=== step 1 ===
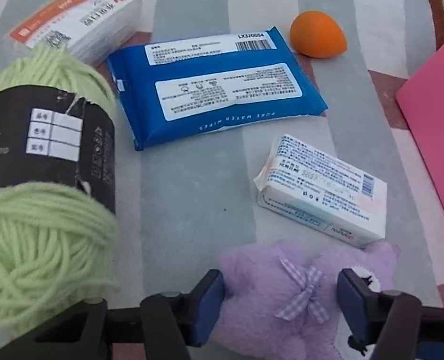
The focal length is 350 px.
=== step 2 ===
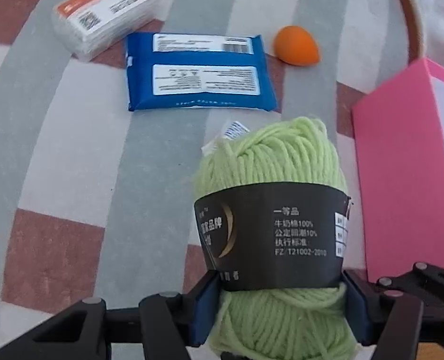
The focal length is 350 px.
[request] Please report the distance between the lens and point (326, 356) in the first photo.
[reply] About 135mm
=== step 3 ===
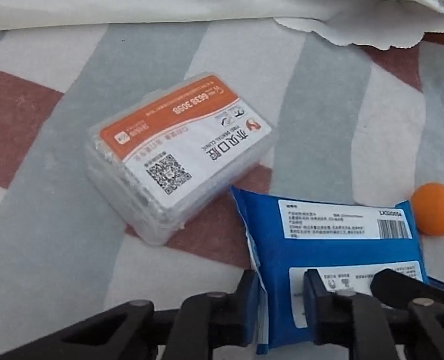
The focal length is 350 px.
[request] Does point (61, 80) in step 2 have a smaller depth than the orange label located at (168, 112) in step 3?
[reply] No
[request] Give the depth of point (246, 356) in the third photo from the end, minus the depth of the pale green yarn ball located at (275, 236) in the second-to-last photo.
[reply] 35mm
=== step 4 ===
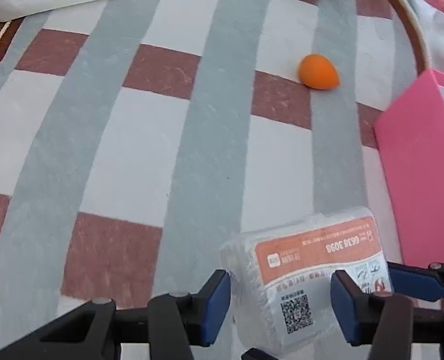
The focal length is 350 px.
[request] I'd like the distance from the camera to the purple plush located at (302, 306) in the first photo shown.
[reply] About 140mm
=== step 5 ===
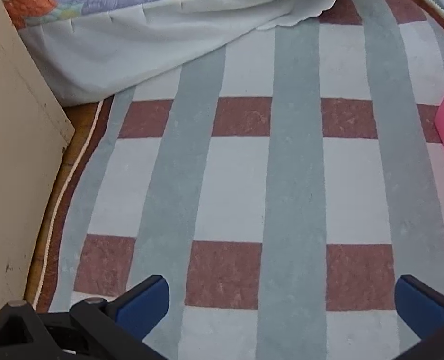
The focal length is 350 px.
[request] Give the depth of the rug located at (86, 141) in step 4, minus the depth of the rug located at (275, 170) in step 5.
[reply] -90mm
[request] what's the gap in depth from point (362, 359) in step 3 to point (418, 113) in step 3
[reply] About 212mm
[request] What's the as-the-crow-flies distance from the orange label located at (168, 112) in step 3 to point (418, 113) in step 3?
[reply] About 227mm
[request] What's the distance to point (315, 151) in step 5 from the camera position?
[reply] About 393mm
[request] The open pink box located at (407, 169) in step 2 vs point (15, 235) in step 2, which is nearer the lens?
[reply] Point (15, 235) in step 2
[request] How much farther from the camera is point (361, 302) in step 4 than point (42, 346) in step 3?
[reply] 34mm
